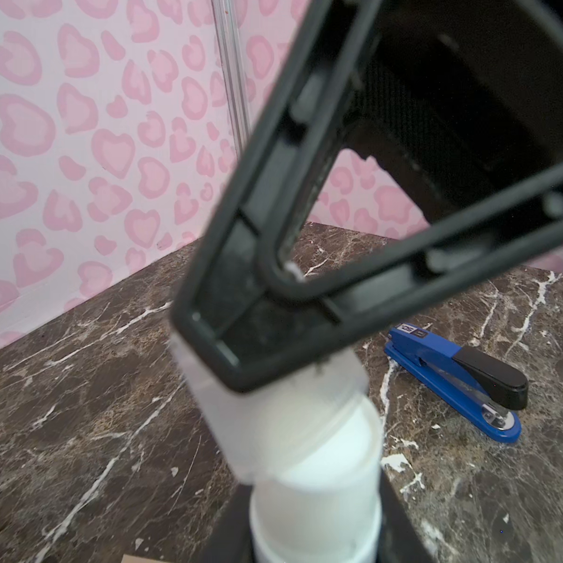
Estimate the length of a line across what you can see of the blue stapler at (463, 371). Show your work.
Real size ≈ 6.2 cm
Endpoints: (442, 398), (480, 352)
Size in the image = √((480 - 442)² + (398 - 352)²) = 60 px
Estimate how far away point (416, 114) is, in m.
0.082
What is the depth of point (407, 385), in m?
0.350
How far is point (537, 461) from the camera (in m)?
0.277
